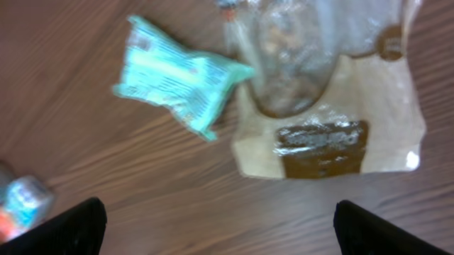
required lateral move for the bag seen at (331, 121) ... right
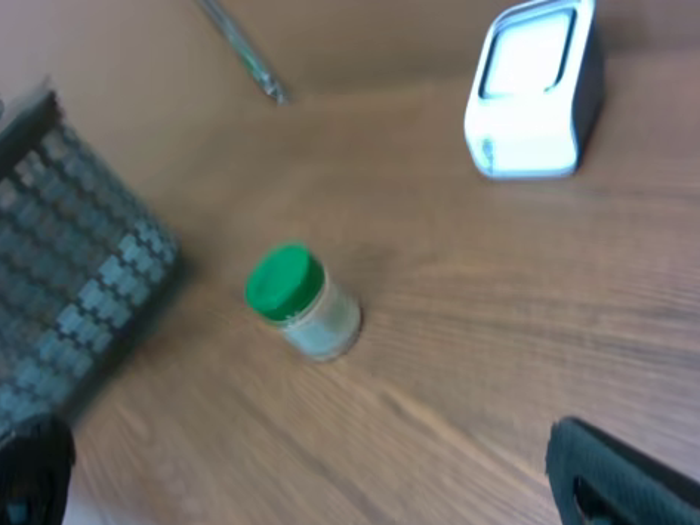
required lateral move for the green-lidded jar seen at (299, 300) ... left
